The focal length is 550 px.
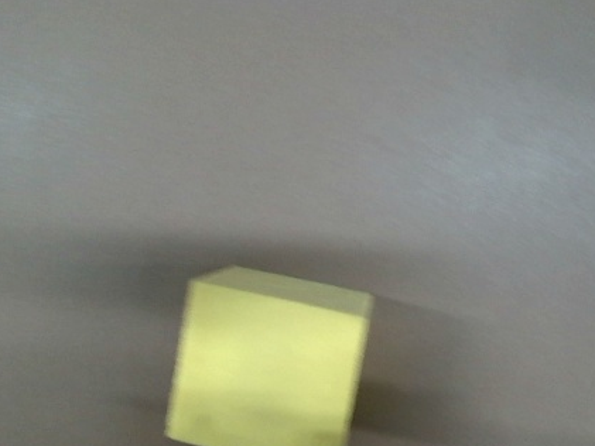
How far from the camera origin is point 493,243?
0.232 m

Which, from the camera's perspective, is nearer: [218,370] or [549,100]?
[218,370]

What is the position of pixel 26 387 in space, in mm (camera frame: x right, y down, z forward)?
(-129, 79, 269)

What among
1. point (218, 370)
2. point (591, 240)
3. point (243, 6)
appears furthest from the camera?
point (243, 6)

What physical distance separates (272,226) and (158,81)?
82 millimetres

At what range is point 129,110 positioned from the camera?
258mm

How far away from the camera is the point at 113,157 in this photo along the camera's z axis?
0.853 feet

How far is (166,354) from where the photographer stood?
0.845 feet

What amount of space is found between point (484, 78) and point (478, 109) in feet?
0.044

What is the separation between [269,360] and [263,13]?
151 millimetres

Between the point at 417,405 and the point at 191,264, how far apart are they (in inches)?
4.78

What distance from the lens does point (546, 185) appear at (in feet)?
0.750

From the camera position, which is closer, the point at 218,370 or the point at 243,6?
the point at 218,370

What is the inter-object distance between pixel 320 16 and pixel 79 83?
0.112m

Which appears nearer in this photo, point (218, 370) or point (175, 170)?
point (218, 370)

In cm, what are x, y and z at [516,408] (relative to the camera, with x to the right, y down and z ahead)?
(9.8, 8.3, 23.1)

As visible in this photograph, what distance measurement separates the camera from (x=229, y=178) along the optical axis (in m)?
0.252

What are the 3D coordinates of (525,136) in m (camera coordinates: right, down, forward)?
(0.098, -0.038, 0.230)

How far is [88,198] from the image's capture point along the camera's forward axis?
0.860 feet

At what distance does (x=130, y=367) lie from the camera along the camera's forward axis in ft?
0.854

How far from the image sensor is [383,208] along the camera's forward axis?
9.47 inches

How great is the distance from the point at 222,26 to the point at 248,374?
0.500 feet

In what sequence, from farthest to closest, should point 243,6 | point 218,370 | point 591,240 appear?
1. point 243,6
2. point 591,240
3. point 218,370
